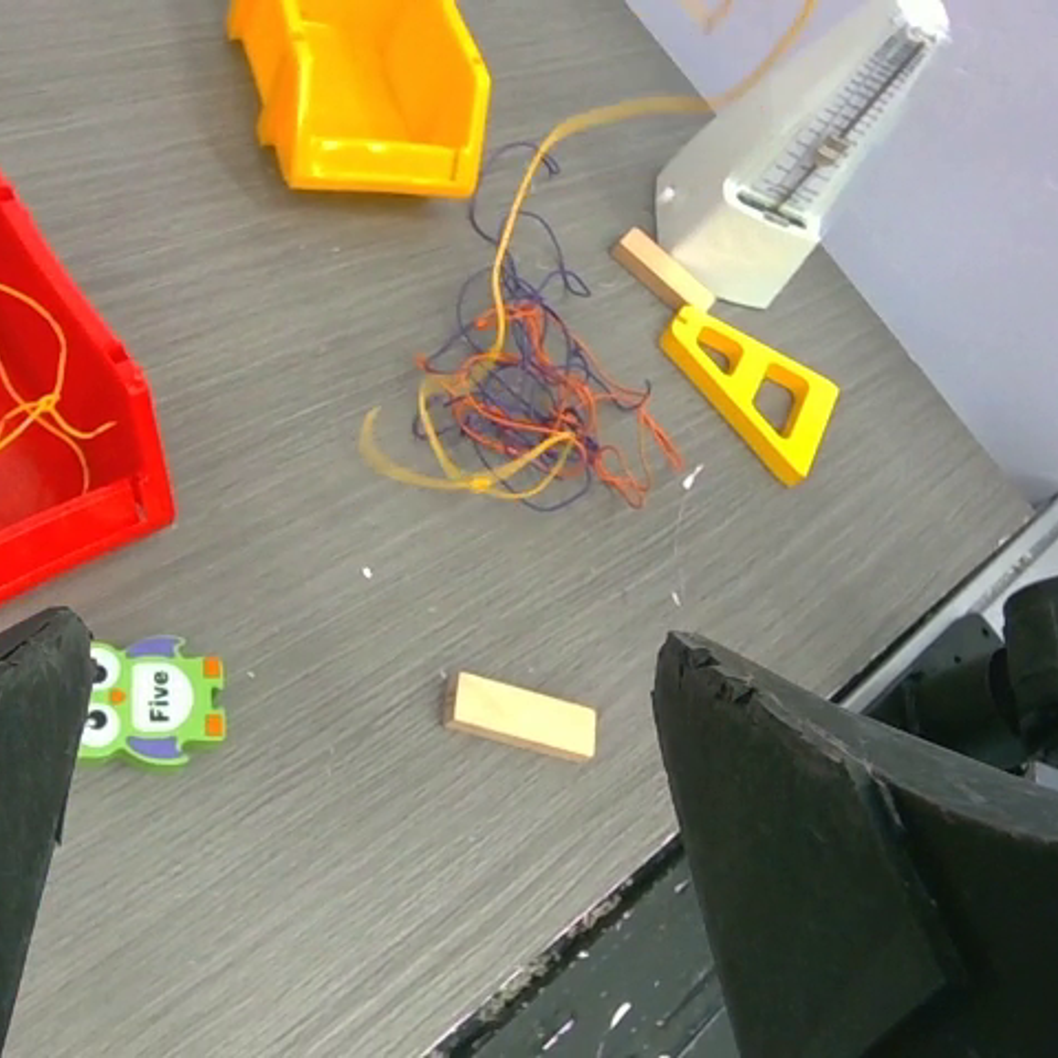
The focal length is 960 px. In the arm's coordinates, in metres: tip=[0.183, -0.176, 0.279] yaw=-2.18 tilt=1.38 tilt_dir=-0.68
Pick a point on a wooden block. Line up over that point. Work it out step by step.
Wooden block: at (497, 710)
Where the gripper would land: (133, 888)
Offset right in the image ≈ 0.157 m
Offset up in the image ≈ 0.085 m
Image right, in the arm's axes = (cos(yaw), sin(yaw)) = (cos(-2.18), sin(-2.18)) = (-0.572, -0.820)
Image up, in the arm's axes = (-sin(yaw), cos(yaw)) = (0.820, -0.572)
Move = offset right * image right + offset up * image up = 0.157 * (-0.572, -0.820) + 0.085 * (0.820, -0.572) = (-0.020, -0.177) m
Target = tip + move = (0.183, -0.176) + (-0.020, -0.177) = (0.163, -0.353) m
Distance to move = sqrt((-0.020)^2 + (-0.177)^2) = 0.178 m
Lined up to begin with (within 0.02 m)? 0.178 >= 0.02, so no
